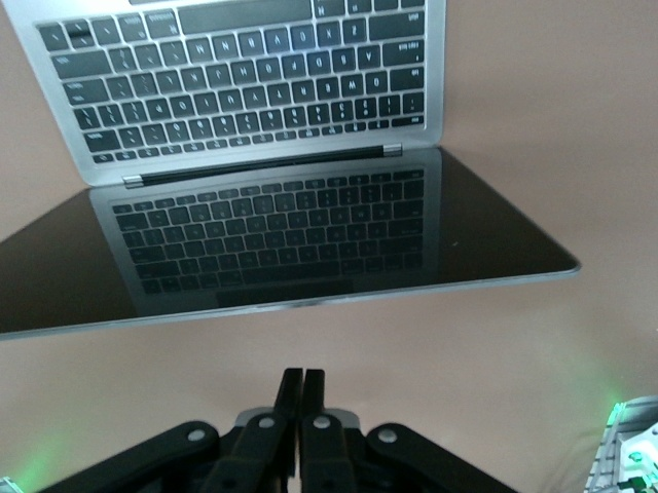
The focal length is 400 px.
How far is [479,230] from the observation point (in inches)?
7.58

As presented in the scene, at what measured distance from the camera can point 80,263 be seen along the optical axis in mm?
209

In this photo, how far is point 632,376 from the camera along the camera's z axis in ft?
1.639

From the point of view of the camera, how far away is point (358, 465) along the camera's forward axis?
0.106 m

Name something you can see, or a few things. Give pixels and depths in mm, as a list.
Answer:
- screen (309, 248): 202 mm

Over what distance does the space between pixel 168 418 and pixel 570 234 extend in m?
0.504

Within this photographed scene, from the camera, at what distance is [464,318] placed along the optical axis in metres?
0.436

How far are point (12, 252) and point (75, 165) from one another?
0.126 metres

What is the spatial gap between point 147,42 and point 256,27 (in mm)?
80

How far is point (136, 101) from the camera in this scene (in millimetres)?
303

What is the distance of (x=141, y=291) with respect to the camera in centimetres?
17.7

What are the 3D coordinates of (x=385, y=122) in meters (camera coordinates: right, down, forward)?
(0.043, -0.101, 0.320)

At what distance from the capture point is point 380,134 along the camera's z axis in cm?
32.5

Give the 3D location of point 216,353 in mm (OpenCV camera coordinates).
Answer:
(-128, 118, 441)

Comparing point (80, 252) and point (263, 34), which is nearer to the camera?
point (80, 252)

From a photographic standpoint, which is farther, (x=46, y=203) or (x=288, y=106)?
(x=46, y=203)

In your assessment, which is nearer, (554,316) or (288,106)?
(288,106)

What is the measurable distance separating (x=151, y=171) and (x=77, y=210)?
0.215 feet
